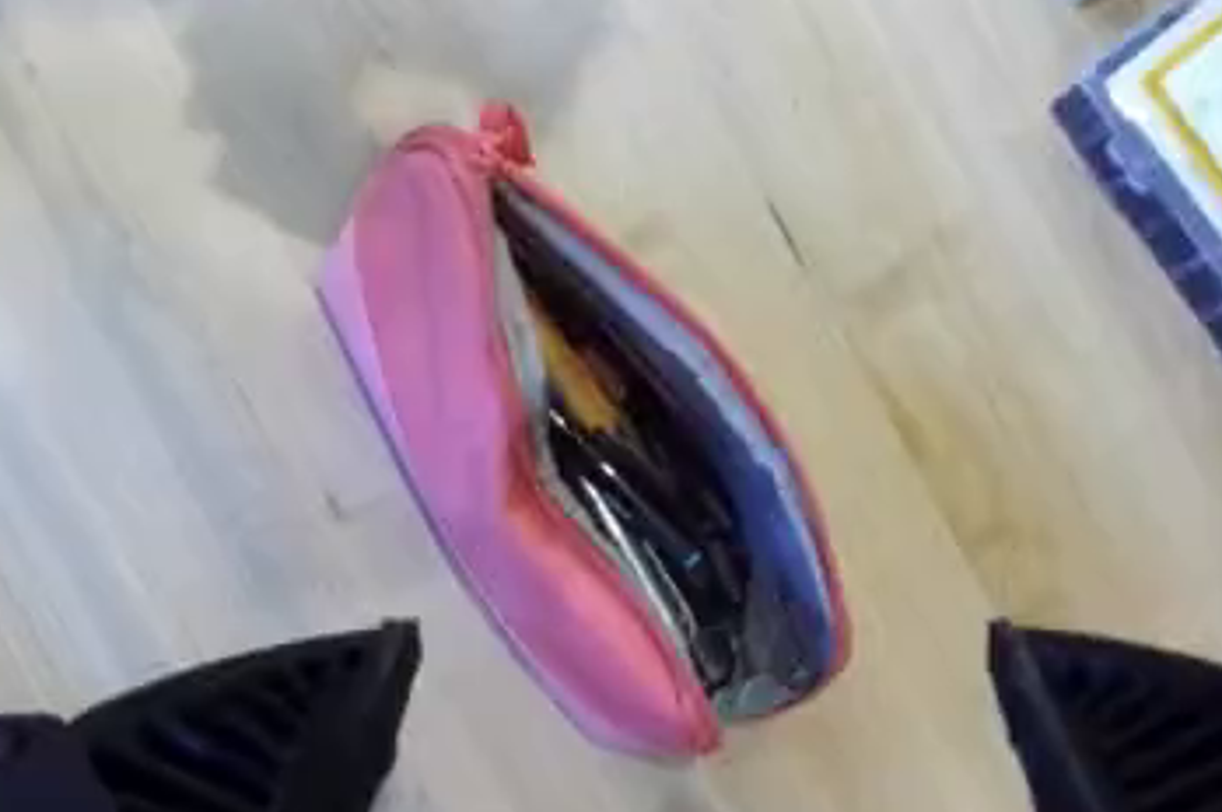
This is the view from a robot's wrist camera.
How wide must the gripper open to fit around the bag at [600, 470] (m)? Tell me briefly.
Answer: The breadth of the bag at [600, 470] is about 0.112 m.
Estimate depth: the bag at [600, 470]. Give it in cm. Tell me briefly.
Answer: The bag at [600, 470] has a depth from the camera of 43.4 cm.
